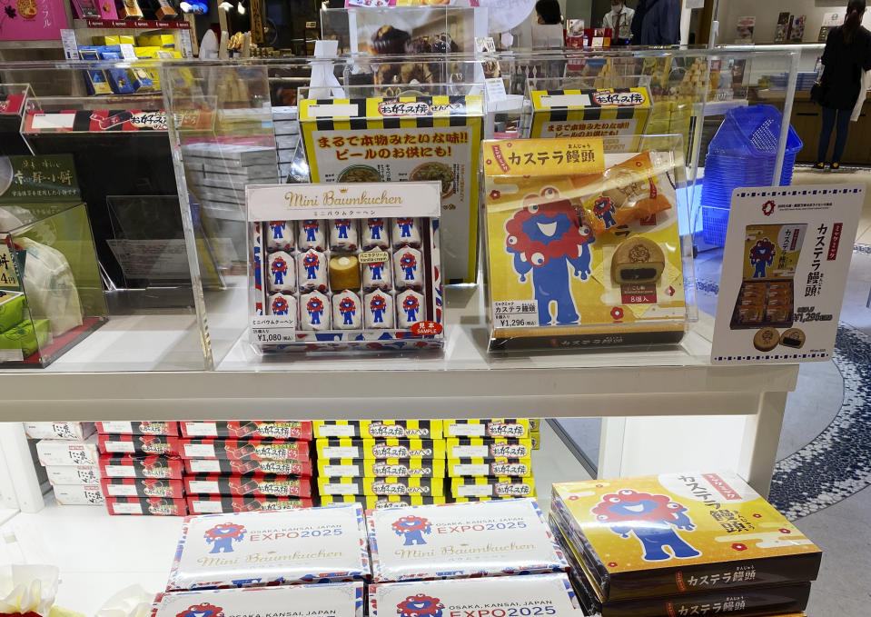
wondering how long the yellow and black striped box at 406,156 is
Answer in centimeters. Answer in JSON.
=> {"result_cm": 26.0}
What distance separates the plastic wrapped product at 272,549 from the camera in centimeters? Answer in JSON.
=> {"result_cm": 120.0}
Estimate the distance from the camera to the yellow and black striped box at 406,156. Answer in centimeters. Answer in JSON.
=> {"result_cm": 113.0}
